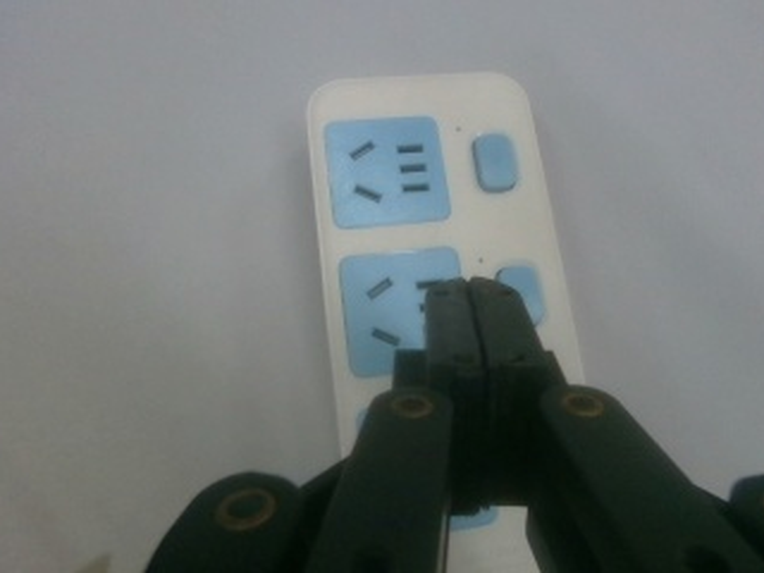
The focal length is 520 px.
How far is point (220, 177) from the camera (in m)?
0.180
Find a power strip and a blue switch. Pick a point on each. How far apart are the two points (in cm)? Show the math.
Power strip: at (430, 101), depth ~ 16.4 cm
Blue switch: at (495, 161), depth ~ 16.0 cm
Difference across the image ~ 2.8 cm
Depth difference = 16.4 - 16.0 = 0.4 cm
Distance = sqrt(difference across the image**2 + depth difference**2) = sqrt(2.8**2 + 0.4**2) = 2.8 cm
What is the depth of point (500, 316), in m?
0.095
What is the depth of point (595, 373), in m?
0.181
